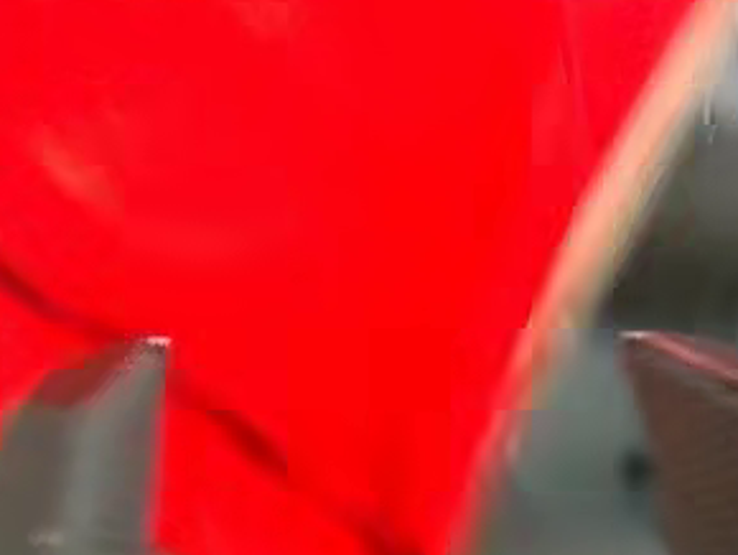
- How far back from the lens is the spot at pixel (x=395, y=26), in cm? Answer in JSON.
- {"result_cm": 21.1}
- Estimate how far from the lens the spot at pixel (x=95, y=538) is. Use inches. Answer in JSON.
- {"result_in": 2.8}
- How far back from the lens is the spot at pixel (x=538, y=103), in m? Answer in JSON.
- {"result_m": 0.211}
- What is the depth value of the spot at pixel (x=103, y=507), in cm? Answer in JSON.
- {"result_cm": 7.5}
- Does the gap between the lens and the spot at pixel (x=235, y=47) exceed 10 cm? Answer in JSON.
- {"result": true}
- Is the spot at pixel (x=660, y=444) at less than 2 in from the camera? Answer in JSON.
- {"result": false}
